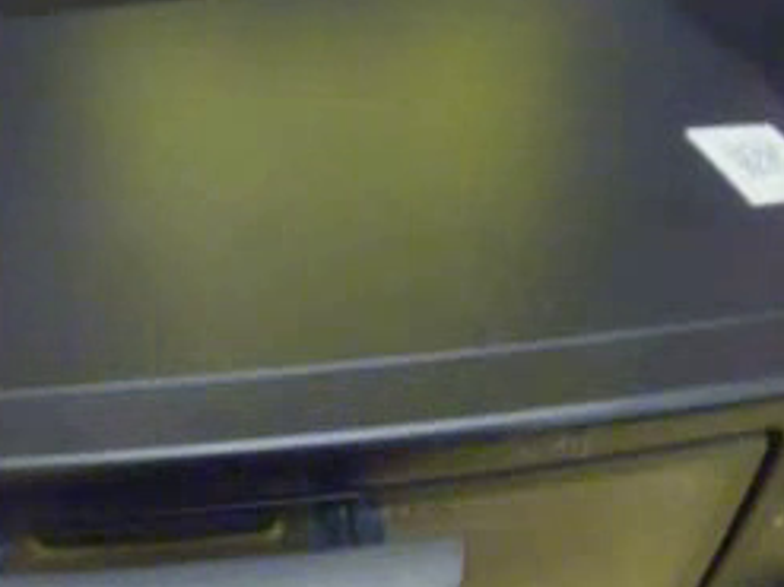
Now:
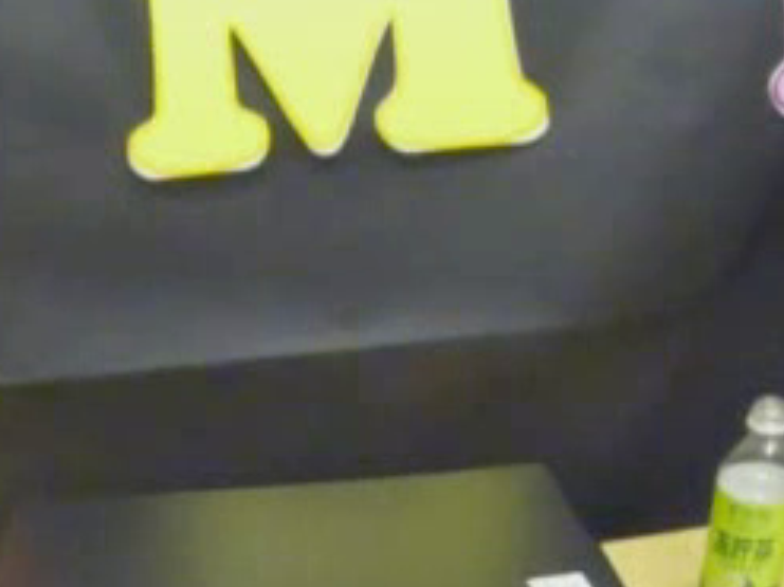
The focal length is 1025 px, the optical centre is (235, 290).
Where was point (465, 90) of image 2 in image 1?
out of view
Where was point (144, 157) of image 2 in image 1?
out of view
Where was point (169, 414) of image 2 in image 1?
out of view
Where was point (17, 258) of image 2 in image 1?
out of view
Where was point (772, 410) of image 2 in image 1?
out of view
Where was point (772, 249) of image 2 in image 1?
out of view
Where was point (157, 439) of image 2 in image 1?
[49, 9]
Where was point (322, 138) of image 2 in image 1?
out of view
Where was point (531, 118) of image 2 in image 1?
out of view
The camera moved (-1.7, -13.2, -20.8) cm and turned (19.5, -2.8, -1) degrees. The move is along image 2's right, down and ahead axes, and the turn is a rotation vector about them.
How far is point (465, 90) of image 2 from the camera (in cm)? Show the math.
In image 1: out of view, so can't triangulate
Depth by eye ≈ 81.3 cm
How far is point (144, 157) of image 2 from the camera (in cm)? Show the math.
In image 1: out of view, so can't triangulate
Depth by eye ≈ 81.7 cm
